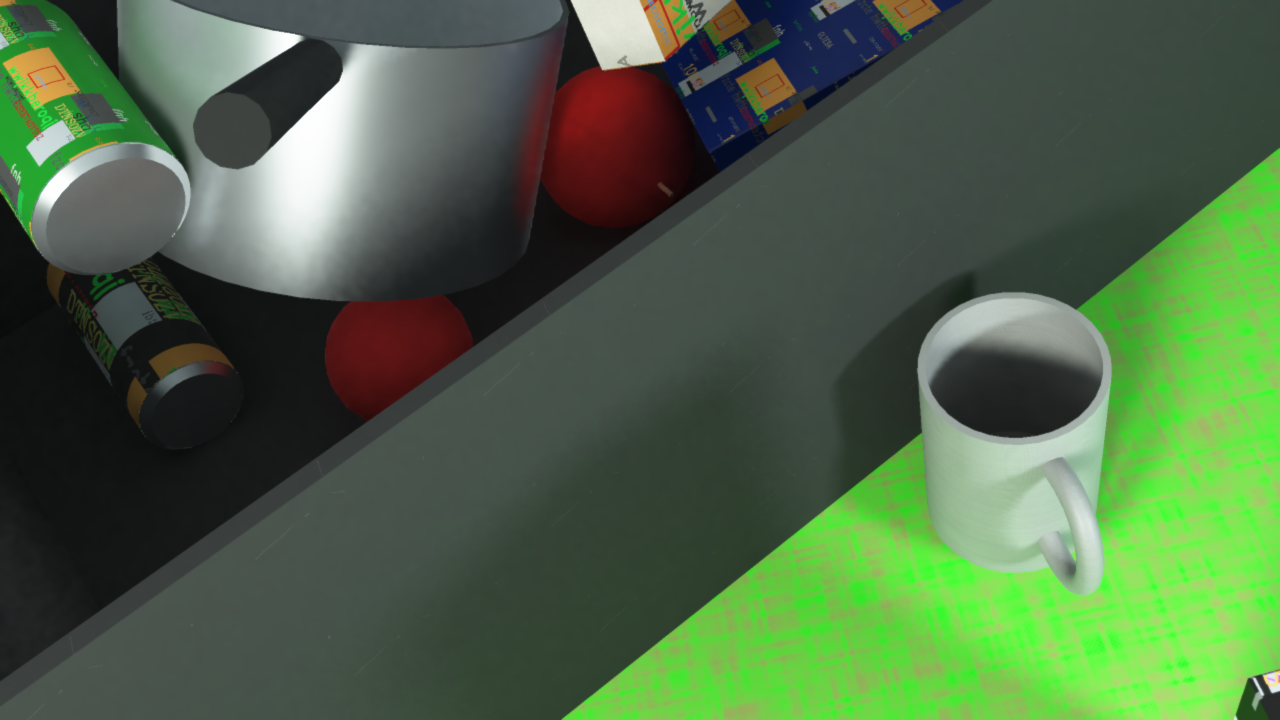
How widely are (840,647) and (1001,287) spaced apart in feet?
0.547

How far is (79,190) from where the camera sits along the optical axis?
56.6cm

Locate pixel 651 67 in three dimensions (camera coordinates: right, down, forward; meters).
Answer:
(0.007, -0.167, 0.823)

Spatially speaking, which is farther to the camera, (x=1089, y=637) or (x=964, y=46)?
(x=1089, y=637)

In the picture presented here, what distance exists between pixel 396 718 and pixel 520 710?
67 millimetres

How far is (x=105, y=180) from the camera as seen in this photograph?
1.871 ft

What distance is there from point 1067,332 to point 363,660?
293 mm

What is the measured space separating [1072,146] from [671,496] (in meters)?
0.214

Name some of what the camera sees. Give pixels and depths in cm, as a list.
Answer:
- can (152, 352): 69.3 cm
- pot (368, 156): 59.2 cm

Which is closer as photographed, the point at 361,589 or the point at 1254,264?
the point at 361,589

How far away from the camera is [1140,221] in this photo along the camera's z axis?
2.158 ft

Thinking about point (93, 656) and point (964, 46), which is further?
point (964, 46)

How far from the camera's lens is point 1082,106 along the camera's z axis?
56.4cm

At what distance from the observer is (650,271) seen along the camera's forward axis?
459 mm

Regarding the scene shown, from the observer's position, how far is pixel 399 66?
0.576 metres

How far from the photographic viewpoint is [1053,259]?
0.627 meters

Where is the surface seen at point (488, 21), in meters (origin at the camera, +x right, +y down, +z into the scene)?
(-0.078, -0.173, 0.737)

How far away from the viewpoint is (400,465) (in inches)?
17.35
